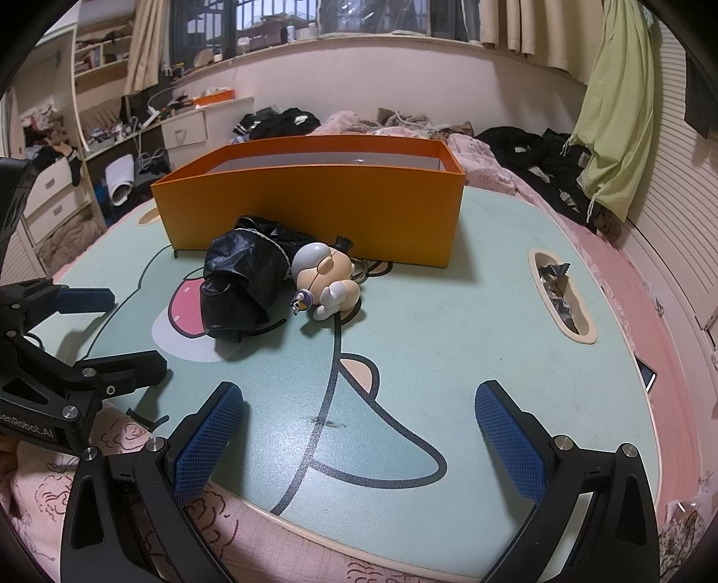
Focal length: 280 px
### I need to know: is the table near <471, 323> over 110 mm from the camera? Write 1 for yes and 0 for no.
1

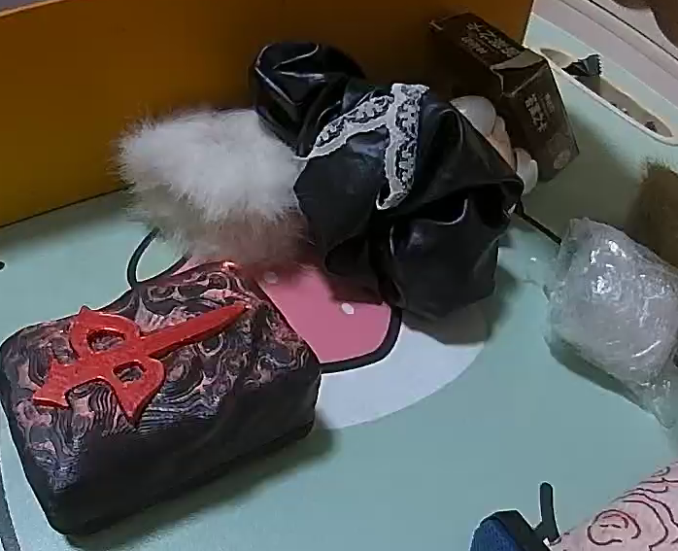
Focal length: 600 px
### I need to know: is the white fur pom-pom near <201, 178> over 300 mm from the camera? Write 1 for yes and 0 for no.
0

